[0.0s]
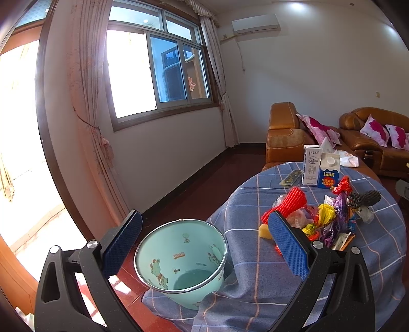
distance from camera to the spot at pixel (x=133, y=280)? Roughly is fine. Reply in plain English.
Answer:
In camera coordinates, the spot at pixel (x=133, y=280) has a depth of 78 centimeters.
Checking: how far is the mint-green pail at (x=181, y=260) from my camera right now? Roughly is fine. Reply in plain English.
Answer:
The z-distance from the camera to the mint-green pail at (x=181, y=260) is 45 centimeters.
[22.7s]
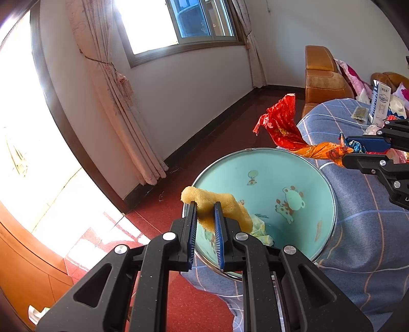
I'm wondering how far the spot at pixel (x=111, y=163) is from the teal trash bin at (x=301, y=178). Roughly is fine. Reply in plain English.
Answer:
Taking depth into account, the teal trash bin at (x=301, y=178) and the spot at pixel (x=111, y=163) are 98 centimeters apart.
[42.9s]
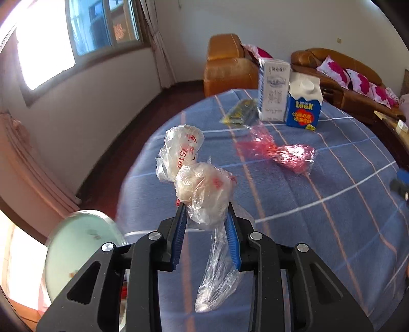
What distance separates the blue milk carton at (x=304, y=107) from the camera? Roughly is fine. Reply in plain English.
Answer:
The distance from the camera to the blue milk carton at (x=304, y=107) is 25 centimeters.
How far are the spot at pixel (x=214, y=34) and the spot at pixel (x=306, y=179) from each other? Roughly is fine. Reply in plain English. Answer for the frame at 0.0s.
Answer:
The segment joining the spot at pixel (x=214, y=34) and the spot at pixel (x=306, y=179) has a length of 282 centimeters.
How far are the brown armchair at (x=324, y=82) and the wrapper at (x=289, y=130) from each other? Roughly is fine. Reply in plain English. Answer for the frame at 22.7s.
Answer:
The segment joining the brown armchair at (x=324, y=82) and the wrapper at (x=289, y=130) has a length of 116 centimeters.
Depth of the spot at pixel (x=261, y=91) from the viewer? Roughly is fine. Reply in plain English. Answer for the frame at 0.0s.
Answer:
The spot at pixel (x=261, y=91) has a depth from the camera of 233 centimeters.
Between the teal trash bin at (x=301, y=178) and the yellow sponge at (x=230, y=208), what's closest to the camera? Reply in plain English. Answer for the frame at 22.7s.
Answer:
For the teal trash bin at (x=301, y=178) versus the yellow sponge at (x=230, y=208), closer to the camera is the yellow sponge.
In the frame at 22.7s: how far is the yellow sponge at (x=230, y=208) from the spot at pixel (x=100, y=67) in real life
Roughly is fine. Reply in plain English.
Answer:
Taking depth into account, the spot at pixel (x=100, y=67) and the yellow sponge at (x=230, y=208) are 90 centimeters apart.
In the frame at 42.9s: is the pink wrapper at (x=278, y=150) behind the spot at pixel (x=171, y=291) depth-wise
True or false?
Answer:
true
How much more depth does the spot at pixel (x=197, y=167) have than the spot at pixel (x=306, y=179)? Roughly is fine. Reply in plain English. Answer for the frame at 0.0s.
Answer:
Taking the spot at pixel (x=306, y=179) as the reference, the spot at pixel (x=197, y=167) is farther away by 162 centimeters.
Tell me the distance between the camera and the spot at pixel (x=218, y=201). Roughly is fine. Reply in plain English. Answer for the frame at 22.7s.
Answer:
The spot at pixel (x=218, y=201) appears at a camera distance of 12 centimeters.
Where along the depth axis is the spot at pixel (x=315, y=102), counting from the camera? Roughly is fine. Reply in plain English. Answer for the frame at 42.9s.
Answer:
The range from the camera to the spot at pixel (x=315, y=102) is 23 centimeters.
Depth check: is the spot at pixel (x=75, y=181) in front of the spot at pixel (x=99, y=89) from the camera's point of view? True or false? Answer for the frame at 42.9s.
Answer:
true
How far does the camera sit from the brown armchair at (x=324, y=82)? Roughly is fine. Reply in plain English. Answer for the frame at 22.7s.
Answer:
The range from the camera to the brown armchair at (x=324, y=82) is 76 centimeters.
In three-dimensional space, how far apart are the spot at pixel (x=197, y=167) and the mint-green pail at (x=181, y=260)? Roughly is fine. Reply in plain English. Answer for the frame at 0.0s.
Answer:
The vector from the spot at pixel (x=197, y=167) to the mint-green pail at (x=181, y=260) has a length of 164 centimeters.
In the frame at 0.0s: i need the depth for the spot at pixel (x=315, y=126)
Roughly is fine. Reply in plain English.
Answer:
Measured from the camera, the spot at pixel (x=315, y=126) is 121 centimeters away.
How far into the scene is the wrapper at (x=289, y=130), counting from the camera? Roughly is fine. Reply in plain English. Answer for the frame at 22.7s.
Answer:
The photo places the wrapper at (x=289, y=130) at a depth of 14 centimeters.
